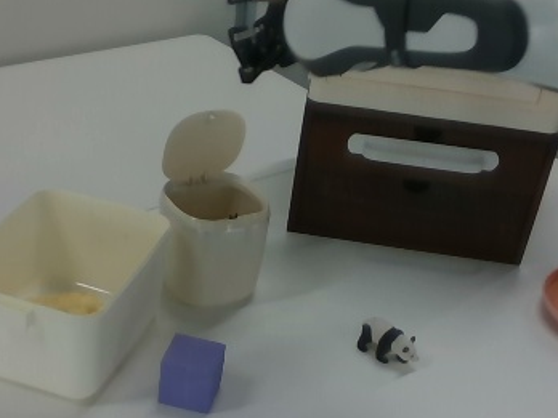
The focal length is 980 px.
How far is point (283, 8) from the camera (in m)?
1.05
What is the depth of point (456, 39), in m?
0.77
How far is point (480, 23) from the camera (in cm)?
75.0
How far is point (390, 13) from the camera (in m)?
0.81
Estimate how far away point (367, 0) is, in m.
0.82
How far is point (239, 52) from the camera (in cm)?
110.4
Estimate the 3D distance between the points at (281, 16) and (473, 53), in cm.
33.5
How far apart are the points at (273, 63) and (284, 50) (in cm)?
3.0
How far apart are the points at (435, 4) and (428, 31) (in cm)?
2.1
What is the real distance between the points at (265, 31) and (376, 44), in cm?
27.5
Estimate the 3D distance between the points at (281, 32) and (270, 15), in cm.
2.3
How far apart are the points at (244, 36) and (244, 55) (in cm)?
2.8
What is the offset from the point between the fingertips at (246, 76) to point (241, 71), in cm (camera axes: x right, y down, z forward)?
-0.6, -0.3, -1.5
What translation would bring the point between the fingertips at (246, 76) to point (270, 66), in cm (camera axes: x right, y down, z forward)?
2.8, -0.4, -3.8
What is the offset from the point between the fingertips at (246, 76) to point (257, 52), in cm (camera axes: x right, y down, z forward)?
1.2, -1.9, -4.5
